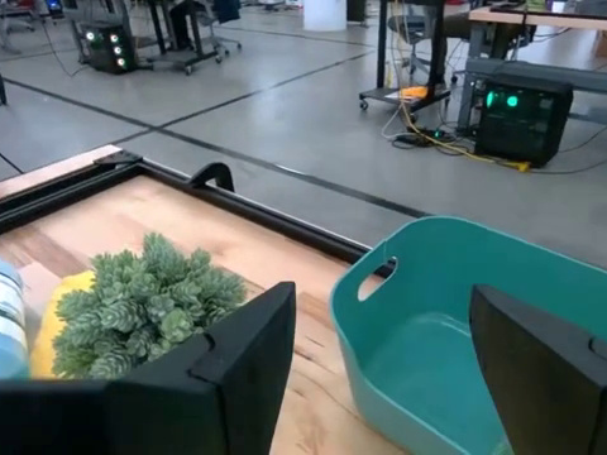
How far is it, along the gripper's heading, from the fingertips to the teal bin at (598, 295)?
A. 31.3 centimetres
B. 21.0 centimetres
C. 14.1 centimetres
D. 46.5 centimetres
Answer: B.
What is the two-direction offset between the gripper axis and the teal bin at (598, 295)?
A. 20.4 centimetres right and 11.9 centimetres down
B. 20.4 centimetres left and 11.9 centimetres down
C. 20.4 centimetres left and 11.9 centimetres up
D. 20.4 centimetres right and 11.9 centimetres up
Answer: A.
